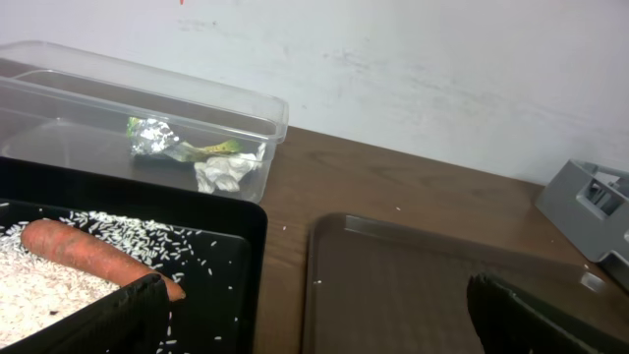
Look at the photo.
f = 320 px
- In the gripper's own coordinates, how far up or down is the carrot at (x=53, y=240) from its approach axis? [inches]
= 3.1 down
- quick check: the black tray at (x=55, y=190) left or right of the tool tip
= left
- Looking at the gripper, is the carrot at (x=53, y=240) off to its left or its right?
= left
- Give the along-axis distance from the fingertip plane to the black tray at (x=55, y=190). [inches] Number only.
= 7.5
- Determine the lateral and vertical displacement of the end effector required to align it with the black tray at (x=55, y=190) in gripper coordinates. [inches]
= 9.7 left, then 2.8 down
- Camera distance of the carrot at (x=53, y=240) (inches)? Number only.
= 9.7
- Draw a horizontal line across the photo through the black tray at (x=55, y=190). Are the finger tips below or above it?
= below
